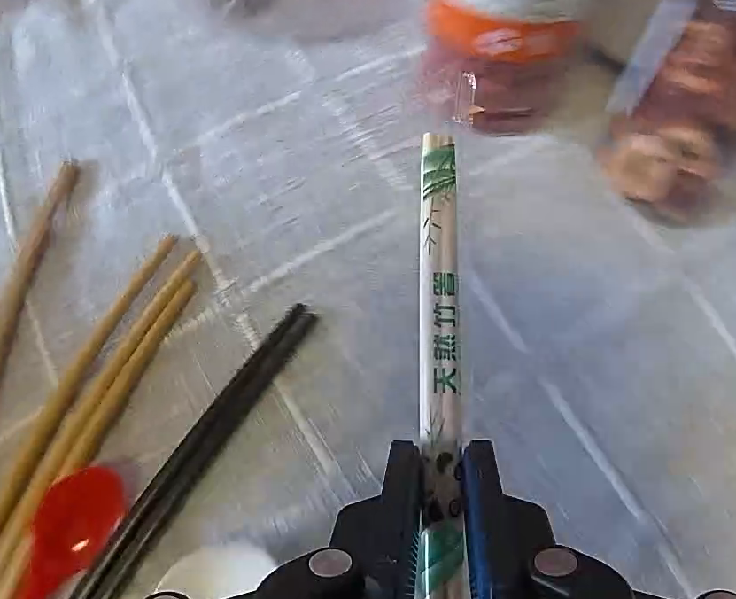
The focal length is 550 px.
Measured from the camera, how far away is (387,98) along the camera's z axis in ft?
0.702

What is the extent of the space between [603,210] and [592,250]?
0.063 ft

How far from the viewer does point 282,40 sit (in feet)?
0.753

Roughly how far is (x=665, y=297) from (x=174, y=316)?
0.176m

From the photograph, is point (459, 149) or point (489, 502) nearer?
point (489, 502)

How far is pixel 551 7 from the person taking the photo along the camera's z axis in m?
0.153

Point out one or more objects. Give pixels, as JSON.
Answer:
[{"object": "white plastic spoon", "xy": [216, 573]}]

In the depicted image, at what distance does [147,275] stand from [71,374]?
45 mm

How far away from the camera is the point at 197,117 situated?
21.3cm

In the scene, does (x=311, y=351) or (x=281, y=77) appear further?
(x=281, y=77)

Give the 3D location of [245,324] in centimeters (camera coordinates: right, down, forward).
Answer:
(-4.1, 0.8, 17.8)

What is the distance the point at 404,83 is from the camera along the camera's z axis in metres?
0.217

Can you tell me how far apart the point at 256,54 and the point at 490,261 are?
0.141 m

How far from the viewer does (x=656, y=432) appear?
0.161 meters

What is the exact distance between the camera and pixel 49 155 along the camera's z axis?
20.9 cm

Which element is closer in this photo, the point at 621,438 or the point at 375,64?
the point at 621,438

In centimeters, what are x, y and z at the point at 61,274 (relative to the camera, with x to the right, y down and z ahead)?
(-11.9, -1.0, 18.7)

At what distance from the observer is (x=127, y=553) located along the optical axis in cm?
15.0
